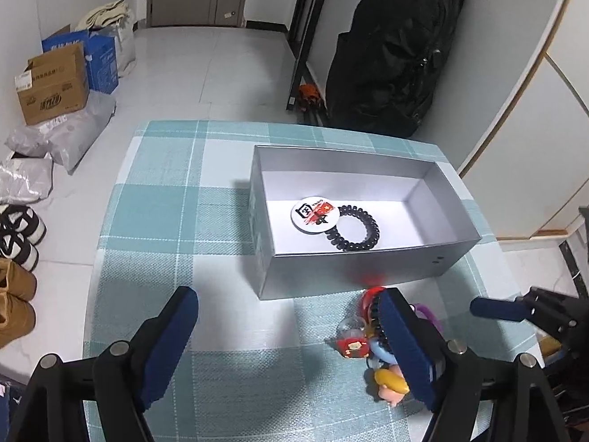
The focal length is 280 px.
Judging by the image, how wide do you think the round badge at pixel (313, 215) is, in centimeters? Digits only. Answer: 4.4
For the black backpack at pixel (394, 52) and the table at pixel (163, 195), whose distance to the camera is larger? Answer: black backpack
Give me the range from the camera to the grey open box at pixel (377, 270). Use centimeters. Digits only. Answer: 18.6
